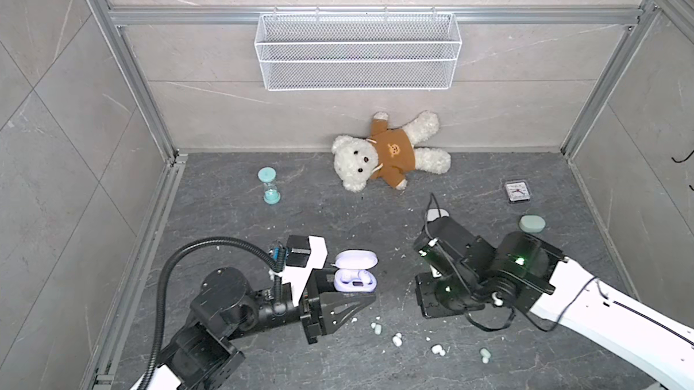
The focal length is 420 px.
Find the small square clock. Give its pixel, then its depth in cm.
(517, 190), 111.5 cm
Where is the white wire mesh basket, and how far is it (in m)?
(291, 58), 1.021 m
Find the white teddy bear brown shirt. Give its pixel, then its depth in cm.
(389, 154), 112.8 cm
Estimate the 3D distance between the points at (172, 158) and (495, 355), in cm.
101.7
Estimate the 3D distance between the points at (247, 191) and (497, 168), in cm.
70.6
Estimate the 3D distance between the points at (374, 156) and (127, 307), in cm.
68.8
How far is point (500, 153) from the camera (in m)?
1.237
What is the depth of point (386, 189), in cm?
114.3
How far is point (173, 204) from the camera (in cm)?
111.4
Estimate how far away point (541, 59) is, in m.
1.041
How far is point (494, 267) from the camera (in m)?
0.481
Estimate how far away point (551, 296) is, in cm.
45.3
